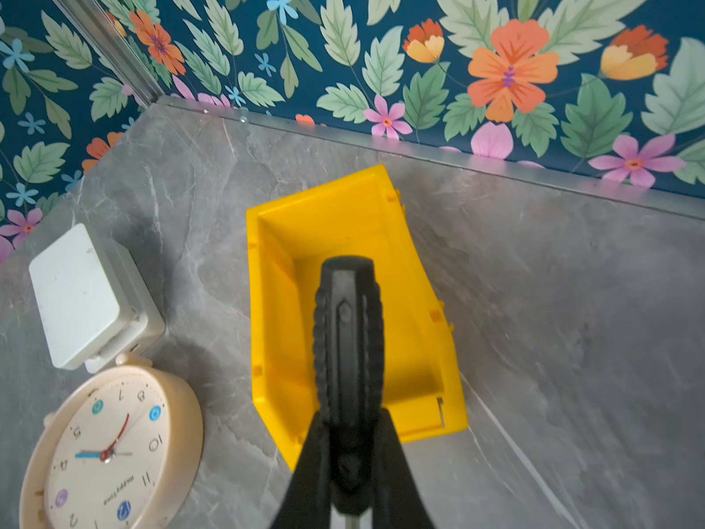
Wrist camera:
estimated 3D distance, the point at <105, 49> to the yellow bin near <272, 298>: 56cm
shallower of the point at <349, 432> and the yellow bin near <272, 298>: The point at <349, 432>
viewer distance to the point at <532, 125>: 28cm
